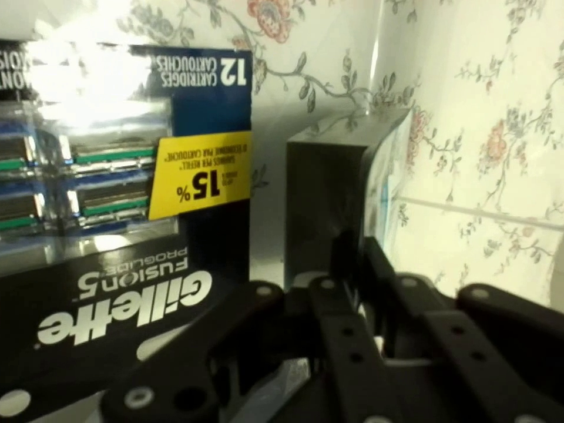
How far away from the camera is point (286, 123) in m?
0.206

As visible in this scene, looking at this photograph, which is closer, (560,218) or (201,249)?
(201,249)

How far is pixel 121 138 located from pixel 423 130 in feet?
0.648

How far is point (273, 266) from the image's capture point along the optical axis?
22.5cm

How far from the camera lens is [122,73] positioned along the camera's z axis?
0.453 ft

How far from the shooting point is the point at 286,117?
0.673ft

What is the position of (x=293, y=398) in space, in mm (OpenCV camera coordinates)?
(2, 38, 88)

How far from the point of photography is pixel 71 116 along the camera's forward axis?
5.23 inches

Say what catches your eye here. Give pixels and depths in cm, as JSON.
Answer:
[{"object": "floral bedspread", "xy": [508, 146], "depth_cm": 35.2}, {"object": "Gillette razor-cartridge pack", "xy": [209, 246], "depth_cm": 18.1}, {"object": "yellow label", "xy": [202, 176], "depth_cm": 16.9}, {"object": "grey box", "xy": [318, 199], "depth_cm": 15.3}]

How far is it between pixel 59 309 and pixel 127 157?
0.058 m

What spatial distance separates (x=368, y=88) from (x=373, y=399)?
0.624ft

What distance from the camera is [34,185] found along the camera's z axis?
13.2cm

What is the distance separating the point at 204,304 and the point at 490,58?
0.257 metres

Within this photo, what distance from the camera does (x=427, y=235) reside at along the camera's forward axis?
312 millimetres

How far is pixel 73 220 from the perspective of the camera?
14.2 cm

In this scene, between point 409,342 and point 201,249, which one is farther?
point 201,249

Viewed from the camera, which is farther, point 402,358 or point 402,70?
point 402,70

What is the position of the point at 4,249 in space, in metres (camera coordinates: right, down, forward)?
(-0.085, 0.012, 0.131)
